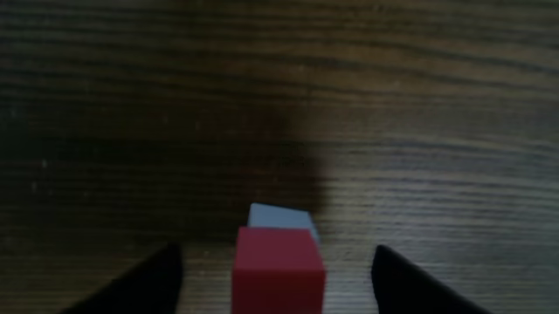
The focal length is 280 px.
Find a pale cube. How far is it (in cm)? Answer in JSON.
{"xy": [279, 216], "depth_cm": 11.8}
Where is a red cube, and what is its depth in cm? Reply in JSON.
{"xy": [279, 270], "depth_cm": 7.1}
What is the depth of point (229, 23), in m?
0.113
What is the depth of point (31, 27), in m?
0.108
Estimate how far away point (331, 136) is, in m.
0.122
